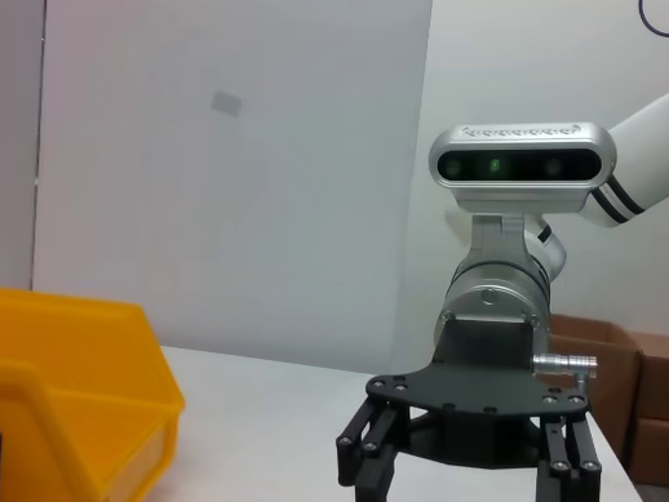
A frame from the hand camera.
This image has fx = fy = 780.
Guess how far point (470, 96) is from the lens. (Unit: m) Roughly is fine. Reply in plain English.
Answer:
Somewhere near 2.7 metres.
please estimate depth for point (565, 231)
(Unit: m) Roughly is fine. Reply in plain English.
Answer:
Approximately 2.8 metres.
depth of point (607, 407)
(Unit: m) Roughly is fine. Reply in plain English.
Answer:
Roughly 2.5 metres.
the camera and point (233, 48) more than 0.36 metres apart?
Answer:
yes
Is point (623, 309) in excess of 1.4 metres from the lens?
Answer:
yes
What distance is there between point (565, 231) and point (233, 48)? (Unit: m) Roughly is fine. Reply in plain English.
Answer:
Around 2.2 metres, point to point.
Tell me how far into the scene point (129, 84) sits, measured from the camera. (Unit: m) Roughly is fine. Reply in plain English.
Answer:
I'd say 0.8 metres.
